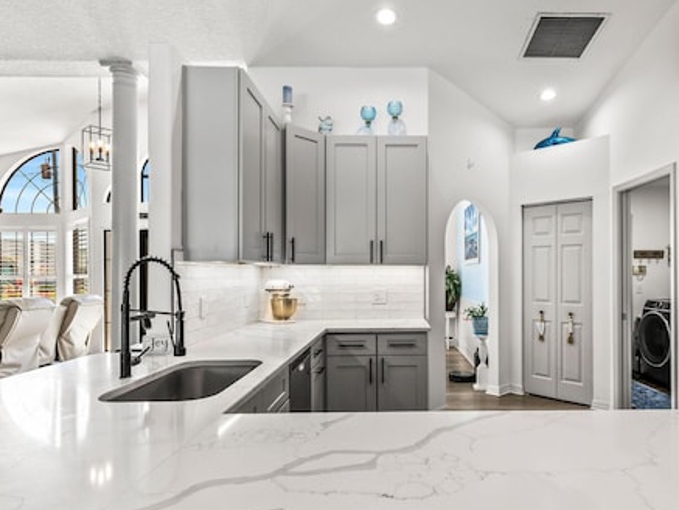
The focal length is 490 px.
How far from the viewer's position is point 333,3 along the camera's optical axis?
11.0 ft

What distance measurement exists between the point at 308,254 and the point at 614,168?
2761 mm

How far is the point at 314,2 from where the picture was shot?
3.33 metres

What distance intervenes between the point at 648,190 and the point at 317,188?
3.78 meters

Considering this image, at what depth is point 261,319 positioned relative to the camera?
4238mm

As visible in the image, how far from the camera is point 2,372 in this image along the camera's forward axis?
5.96 metres

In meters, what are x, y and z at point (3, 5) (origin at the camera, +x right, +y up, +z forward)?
(-2.09, 1.57, 3.41)

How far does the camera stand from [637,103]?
12.0ft

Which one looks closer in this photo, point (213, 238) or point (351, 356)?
point (213, 238)

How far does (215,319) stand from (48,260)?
23.0 feet

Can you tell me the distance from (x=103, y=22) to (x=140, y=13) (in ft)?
1.06

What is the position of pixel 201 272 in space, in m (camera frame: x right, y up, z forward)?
(-0.79, -0.11, 2.97)

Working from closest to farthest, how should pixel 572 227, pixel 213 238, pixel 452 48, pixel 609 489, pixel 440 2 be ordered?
1. pixel 609 489
2. pixel 213 238
3. pixel 440 2
4. pixel 452 48
5. pixel 572 227

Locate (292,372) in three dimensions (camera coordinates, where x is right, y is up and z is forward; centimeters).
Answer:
(-23, -59, 251)

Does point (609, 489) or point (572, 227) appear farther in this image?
point (572, 227)

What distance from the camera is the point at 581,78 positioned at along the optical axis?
4243 millimetres

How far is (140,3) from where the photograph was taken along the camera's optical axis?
3.33m

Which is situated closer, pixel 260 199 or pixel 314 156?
pixel 260 199

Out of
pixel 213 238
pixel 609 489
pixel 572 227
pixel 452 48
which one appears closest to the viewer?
pixel 609 489

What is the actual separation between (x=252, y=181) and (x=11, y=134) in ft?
22.0

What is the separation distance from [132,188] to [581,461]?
3812 millimetres

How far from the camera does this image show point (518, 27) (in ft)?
11.5

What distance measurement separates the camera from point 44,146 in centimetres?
898
